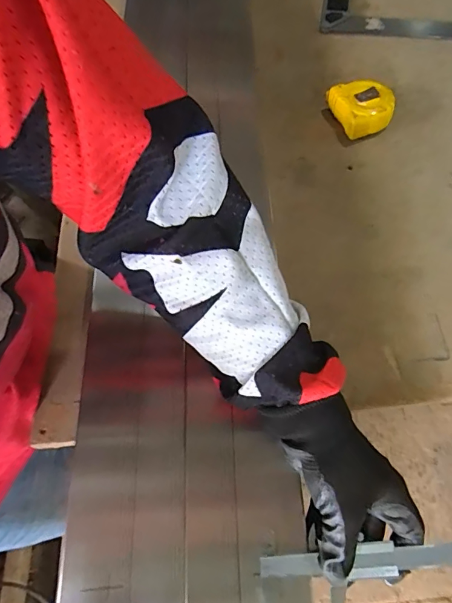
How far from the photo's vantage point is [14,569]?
1.044m

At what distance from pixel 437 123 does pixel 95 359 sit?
0.591m

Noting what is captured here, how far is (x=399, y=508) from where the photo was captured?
328 millimetres

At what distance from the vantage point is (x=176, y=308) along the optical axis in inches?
12.47

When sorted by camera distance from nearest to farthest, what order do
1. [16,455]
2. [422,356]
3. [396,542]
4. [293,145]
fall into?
[396,542], [422,356], [16,455], [293,145]

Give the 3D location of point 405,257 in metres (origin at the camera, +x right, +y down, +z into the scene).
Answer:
(0.220, -0.054, 0.500)

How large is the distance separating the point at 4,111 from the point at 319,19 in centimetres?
68.4

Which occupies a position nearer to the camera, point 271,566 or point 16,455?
point 271,566

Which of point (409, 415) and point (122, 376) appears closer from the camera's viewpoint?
point (122, 376)

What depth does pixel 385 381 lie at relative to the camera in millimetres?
435

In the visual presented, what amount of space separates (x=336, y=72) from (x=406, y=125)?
0.146 meters

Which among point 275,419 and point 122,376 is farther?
point 122,376

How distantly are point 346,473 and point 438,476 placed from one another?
0.933 m

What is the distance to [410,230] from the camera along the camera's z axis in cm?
51.5

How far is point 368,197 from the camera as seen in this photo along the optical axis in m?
0.544

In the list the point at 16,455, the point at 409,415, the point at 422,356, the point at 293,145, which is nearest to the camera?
the point at 422,356

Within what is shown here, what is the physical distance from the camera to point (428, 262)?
1.621ft

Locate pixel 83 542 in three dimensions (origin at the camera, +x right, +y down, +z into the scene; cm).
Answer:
(-18.4, 31.6, 59.2)

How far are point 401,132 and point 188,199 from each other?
43.4 centimetres

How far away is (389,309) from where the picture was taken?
47.3 cm

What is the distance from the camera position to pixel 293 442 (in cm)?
33.7

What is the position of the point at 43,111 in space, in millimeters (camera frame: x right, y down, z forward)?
(-89, -95, 221)

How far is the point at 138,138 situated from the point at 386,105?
444 mm
